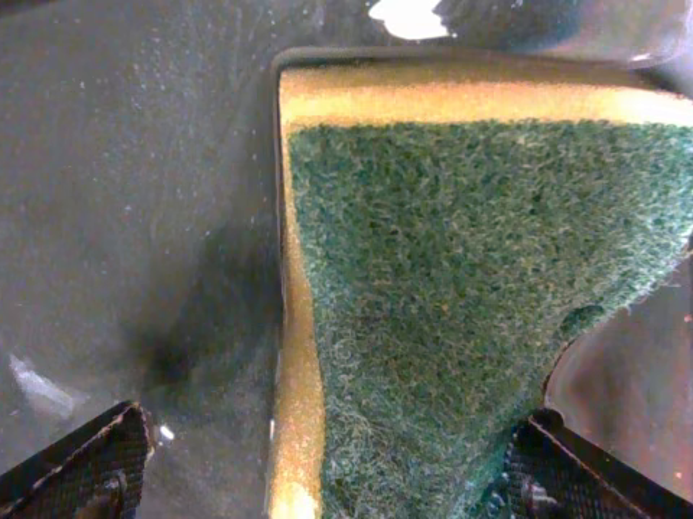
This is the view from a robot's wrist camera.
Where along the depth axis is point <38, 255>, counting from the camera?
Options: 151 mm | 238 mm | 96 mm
96 mm
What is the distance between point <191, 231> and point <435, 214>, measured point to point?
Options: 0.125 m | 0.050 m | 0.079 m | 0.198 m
0.050 m
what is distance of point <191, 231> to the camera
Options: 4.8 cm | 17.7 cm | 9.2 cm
9.2 cm
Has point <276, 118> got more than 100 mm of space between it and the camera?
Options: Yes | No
No
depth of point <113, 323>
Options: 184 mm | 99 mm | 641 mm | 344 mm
99 mm
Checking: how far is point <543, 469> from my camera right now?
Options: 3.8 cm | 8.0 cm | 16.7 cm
8.0 cm
